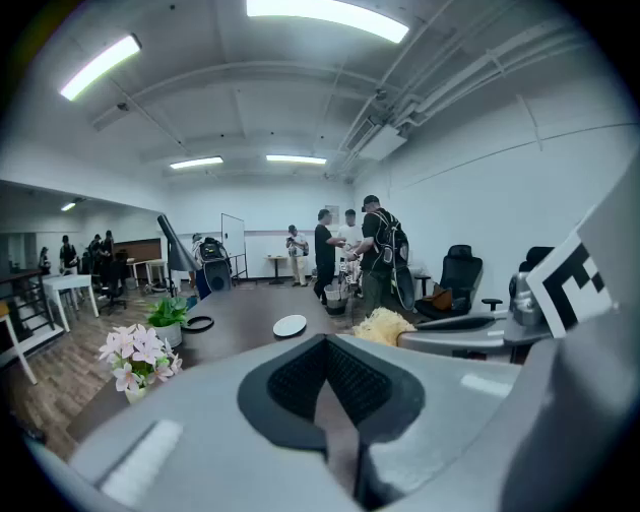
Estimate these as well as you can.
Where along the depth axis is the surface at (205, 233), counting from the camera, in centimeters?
351.9 centimeters.
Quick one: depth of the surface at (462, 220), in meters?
1.421 meters.
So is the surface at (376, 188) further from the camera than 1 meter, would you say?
Yes.
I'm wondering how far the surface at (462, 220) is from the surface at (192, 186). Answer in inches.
222.8 inches.
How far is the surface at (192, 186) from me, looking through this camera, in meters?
3.288 meters.
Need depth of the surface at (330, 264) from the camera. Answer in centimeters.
233.0 centimeters.
